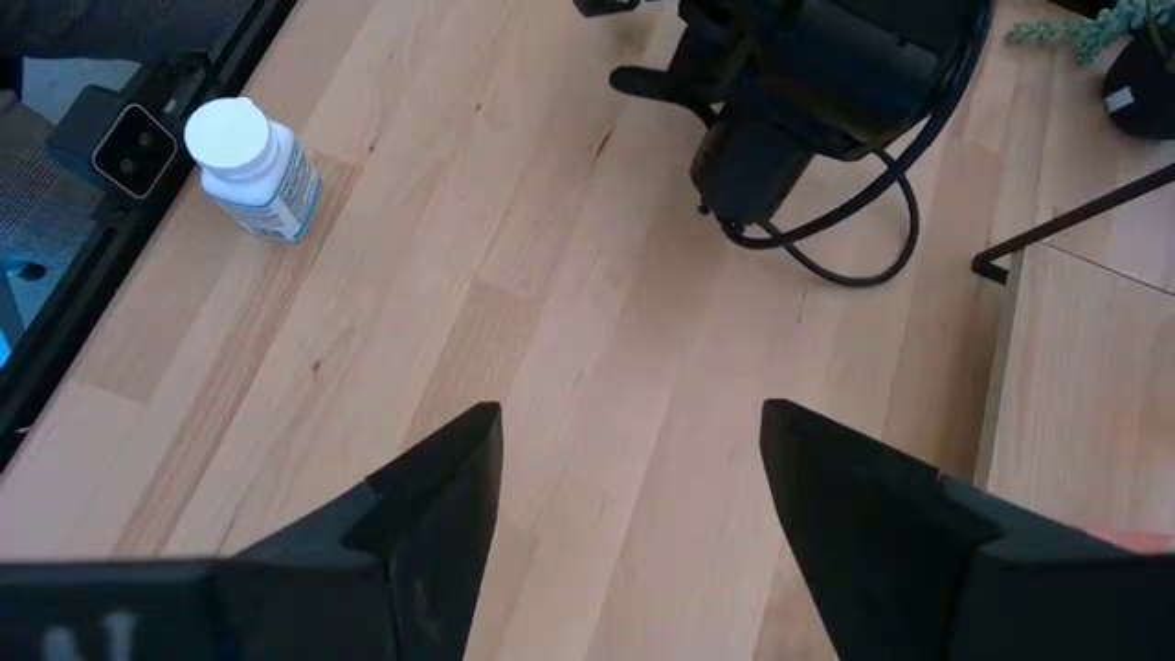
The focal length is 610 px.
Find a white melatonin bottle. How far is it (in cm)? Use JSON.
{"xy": [259, 175], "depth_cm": 30.9}
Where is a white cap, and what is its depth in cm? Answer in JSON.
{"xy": [226, 131], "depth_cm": 29.8}
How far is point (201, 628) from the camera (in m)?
0.037
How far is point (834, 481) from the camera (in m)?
0.087
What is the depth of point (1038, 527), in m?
0.064
